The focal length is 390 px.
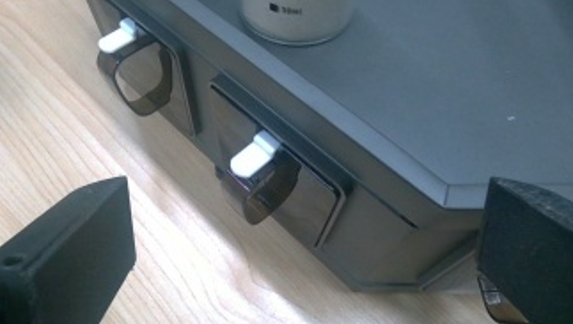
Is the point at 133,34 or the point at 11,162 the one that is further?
the point at 11,162

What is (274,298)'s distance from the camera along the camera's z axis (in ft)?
0.76

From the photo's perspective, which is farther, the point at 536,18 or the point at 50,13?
the point at 50,13

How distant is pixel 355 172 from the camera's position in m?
0.14

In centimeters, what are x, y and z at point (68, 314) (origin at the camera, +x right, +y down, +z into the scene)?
(-3.9, 2.7, 6.6)

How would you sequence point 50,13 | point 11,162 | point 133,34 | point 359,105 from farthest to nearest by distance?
point 50,13 > point 11,162 > point 133,34 > point 359,105

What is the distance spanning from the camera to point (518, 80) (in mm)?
176

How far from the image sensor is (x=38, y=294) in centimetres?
5.8

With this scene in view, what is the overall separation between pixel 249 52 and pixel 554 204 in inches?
4.39

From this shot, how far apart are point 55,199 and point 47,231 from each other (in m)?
0.22

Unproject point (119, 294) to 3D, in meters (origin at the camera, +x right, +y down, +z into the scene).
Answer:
(-0.100, 0.080, 0.225)

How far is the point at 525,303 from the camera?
81mm

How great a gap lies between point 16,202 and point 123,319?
113mm

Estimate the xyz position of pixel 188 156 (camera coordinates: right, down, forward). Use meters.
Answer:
(-0.072, -0.004, 0.280)

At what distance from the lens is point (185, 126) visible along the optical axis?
0.831 ft

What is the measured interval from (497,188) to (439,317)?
0.18m

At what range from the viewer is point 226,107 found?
0.18 meters

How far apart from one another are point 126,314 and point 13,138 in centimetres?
16.4

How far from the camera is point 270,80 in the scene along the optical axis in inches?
5.77

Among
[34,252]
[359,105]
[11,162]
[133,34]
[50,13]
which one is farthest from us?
[50,13]

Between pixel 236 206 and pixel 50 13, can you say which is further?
pixel 50 13

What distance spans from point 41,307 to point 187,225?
0.20 metres

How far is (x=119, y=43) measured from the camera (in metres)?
0.20
